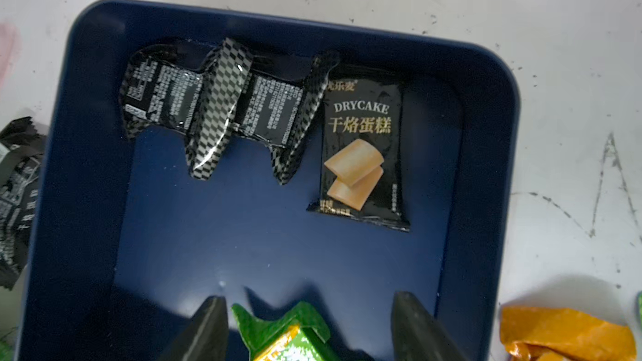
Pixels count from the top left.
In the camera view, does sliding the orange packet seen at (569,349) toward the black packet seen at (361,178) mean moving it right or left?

left

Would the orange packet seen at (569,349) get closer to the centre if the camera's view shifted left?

no

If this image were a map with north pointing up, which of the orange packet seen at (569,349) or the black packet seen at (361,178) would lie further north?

the black packet

